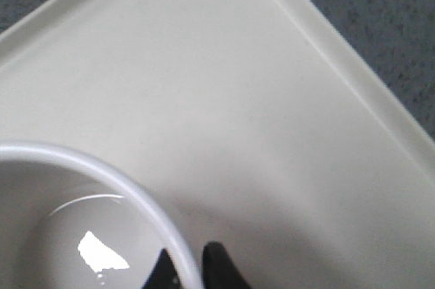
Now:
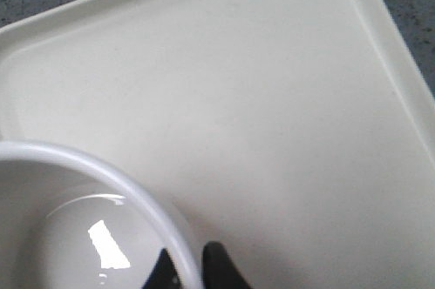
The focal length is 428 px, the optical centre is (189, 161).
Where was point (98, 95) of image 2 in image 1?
[38, 118]
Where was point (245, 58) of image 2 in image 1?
[164, 50]
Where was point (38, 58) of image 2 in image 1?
out of view
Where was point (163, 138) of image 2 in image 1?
[106, 141]
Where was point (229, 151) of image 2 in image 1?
[169, 136]
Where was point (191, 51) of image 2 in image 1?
[114, 57]
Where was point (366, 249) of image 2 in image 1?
[316, 193]
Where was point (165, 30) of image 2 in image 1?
[86, 44]
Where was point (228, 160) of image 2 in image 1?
[170, 145]
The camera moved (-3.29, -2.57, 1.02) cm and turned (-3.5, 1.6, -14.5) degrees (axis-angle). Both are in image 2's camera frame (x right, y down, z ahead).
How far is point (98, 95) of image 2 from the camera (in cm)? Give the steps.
Same point in image 1: (38, 118)
Lens distortion: small
With the camera's turn undone = (38, 118) rotated by (3.5, -1.6, 14.5) degrees = (42, 52)
Parallax in x = 42 - 98 = -56 px
Pixels from centre = 42 - 189 = -147 px
Depth = (focal length * move right - pixels from centre * move ahead) / parallax = (428 * (-3.29) - (-147) * 1.02) / (-56) = (-1408.12 - (-149.94)) / (-56) = -1258.18 / (-56) = 22.5 cm
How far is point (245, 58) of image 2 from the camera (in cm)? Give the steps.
Same point in image 1: (164, 50)
Lens distortion: small
With the camera's turn undone = (164, 50) rotated by (3.5, -1.6, 14.5) degrees = (184, 17)
Parallax in x = 184 - 245 = -61 px
Pixels from centre = 184 - 189 = -5 px
Depth = (focal length * move right - pixels from centre * move ahead) / parallax = (428 * (-3.29) - (-5) * 1.02) / (-61) = (-1408.12 - (-5.1)) / (-61) = -1403.02 / (-61) = 23.0 cm
